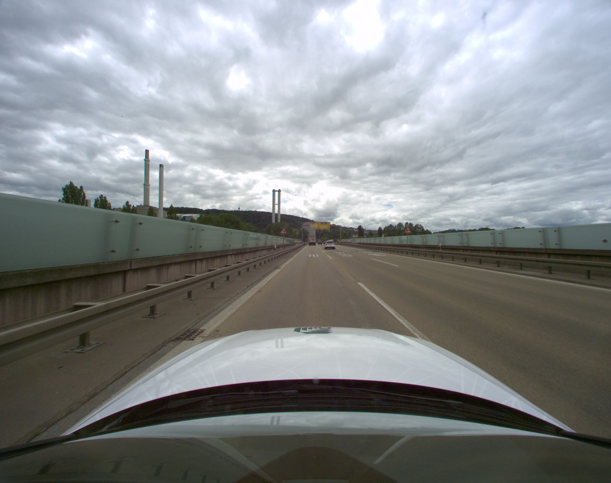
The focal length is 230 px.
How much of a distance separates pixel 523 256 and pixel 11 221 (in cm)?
1583

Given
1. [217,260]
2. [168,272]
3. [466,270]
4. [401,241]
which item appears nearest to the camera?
[168,272]

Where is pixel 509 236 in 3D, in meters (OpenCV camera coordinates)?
(11.25, -0.18, 12.86)

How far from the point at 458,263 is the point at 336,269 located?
27.2ft

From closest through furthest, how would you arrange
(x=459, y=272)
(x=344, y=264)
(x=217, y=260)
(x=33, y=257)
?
(x=33, y=257)
(x=217, y=260)
(x=459, y=272)
(x=344, y=264)

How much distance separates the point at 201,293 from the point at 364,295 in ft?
15.0

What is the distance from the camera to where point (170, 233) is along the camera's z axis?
6.56 m

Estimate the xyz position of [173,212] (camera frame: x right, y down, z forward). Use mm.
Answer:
(-43286, -8659, 72769)

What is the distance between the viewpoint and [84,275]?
395 cm

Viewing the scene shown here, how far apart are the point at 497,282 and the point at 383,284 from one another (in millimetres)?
4125

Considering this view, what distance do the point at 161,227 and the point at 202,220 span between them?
7258 centimetres

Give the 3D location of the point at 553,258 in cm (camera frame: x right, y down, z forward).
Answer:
(989, 75, 929)

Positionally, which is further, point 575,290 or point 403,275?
point 403,275

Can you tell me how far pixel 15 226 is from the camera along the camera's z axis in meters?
3.07

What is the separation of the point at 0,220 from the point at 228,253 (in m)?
7.84

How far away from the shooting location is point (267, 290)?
7228 mm

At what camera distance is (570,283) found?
25.9 feet

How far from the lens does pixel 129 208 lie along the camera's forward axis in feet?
230

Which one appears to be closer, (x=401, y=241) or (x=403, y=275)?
(x=403, y=275)

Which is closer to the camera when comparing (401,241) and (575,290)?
(575,290)

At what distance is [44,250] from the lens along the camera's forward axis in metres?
3.49

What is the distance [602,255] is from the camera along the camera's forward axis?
28.8 ft

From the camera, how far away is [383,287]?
24.8ft
